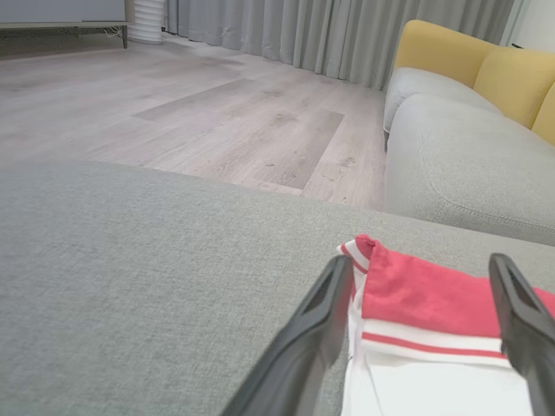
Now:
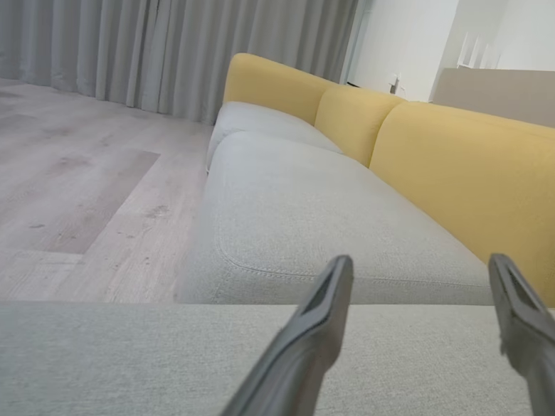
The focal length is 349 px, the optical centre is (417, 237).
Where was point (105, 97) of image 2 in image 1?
[300, 65]
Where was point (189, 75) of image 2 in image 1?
[365, 43]
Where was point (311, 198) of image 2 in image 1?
[496, 154]
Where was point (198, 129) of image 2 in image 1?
[370, 94]
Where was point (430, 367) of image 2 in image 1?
out of view
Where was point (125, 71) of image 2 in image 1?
[316, 42]
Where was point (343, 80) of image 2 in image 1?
[503, 42]
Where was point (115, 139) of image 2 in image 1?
[311, 100]
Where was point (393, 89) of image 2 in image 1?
out of view
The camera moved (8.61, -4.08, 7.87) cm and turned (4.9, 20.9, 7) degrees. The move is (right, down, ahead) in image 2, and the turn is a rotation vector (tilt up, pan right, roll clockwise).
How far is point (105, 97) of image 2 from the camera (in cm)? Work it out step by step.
Match in image 1: (300, 65)
Lens distortion: too large to triangulate
Depth by eye: about 268.6 cm
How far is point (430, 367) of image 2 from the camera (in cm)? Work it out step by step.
Match in image 1: out of view, so can't triangulate
Depth by eye: about 31.1 cm
